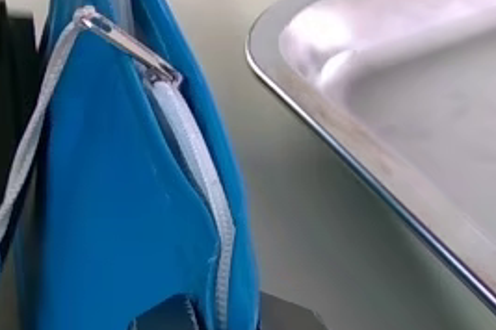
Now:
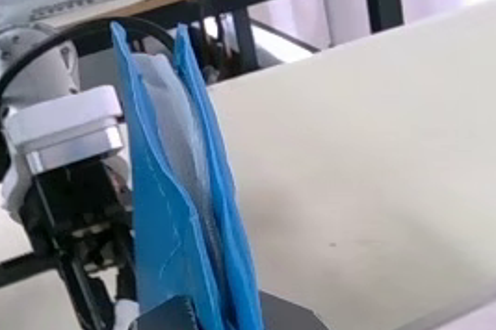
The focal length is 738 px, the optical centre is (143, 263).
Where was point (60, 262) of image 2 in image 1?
moved
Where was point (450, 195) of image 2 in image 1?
out of view
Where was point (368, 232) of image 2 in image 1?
out of view
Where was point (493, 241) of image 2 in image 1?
out of view
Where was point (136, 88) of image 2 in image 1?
moved
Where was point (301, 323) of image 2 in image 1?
on the gripper
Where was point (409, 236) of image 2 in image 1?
out of view
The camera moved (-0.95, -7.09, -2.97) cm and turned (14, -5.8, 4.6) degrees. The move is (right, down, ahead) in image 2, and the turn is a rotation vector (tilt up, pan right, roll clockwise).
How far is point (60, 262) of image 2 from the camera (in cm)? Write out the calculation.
In image 1: it moved, so can't triangulate
Estimated depth ~ 32.4 cm
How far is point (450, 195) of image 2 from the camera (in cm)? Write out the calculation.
In image 1: out of view, so can't triangulate
Estimated depth ~ 43.3 cm
